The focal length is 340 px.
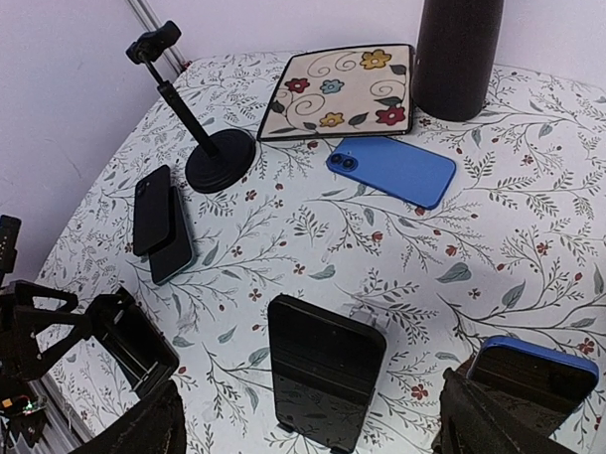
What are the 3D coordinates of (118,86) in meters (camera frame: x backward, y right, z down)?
(-0.645, -0.418, -0.316)

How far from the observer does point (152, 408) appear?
7.4cm

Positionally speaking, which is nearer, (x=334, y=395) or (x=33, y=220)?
(x=334, y=395)

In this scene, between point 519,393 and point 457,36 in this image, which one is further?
point 457,36

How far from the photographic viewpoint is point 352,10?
0.462 m

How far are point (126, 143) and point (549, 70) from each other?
0.775 m

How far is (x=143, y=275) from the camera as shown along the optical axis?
0.421 m

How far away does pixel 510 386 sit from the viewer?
146 millimetres

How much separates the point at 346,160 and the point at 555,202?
9.72 inches

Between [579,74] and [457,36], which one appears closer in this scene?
[457,36]

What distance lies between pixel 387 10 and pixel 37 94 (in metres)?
0.660

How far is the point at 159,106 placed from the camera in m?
0.655

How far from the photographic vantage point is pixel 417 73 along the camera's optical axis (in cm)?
36.2

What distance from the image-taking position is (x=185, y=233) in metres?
0.423

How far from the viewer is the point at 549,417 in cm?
13.6

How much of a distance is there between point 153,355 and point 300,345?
0.237m

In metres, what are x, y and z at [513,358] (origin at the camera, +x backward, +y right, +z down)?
(-0.138, 0.105, 0.066)

